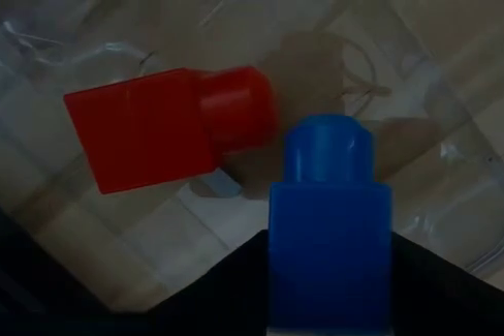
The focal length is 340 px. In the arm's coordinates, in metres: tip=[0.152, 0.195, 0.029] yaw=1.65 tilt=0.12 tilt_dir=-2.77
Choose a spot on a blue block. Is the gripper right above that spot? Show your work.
Blue block: at (326, 238)
Going straight down, the gripper lands at: (329, 247)
Gap right in the image ≈ -0.001 m
Gap up in the image ≈ 0.011 m
Image right, in the arm's axes = (cos(yaw), sin(yaw)) = (cos(1.65), sin(1.65)) = (-0.079, 0.997)
Image up, in the arm's axes = (-sin(yaw), cos(yaw)) = (-0.997, -0.079)
Move = gap right · image right + gap up · image up = -0.001 · (-0.079, 0.997) + 0.011 · (-0.997, -0.079) = (-0.011, -0.002) m
New position = tip + move = (0.152, 0.195) + (-0.011, -0.002) = (0.141, 0.193) m
Distance to move = √((-0.011)² + (-0.002)²) = 0.011 m
Lined up (within 0.02 m)? 0.011 < 0.02, so yes
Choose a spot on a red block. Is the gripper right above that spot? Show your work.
Red block: at (162, 123)
Going straight down, the gripper lands at: (329, 247)
Gap right in the image ≈ -0.050 m
Gap up in the image ≈ 0.040 m
Image right, in the arm's axes = (cos(yaw), sin(yaw)) = (cos(1.65), sin(1.65)) = (-0.079, 0.997)
Image up, in the arm's axes = (-sin(yaw), cos(yaw)) = (-0.997, -0.079)
Move = gap right · image right + gap up · image up = -0.050 · (-0.079, 0.997) + 0.040 · (-0.997, -0.079) = (-0.036, -0.053) m
New position = tip + move = (0.152, 0.195) + (-0.036, -0.053) = (0.116, 0.142) m
Distance to move = √((-0.036)² + (-0.053)²) = 0.064 m
Lined up (within 0.02 m)? 0.064 ≥ 0.02, so no
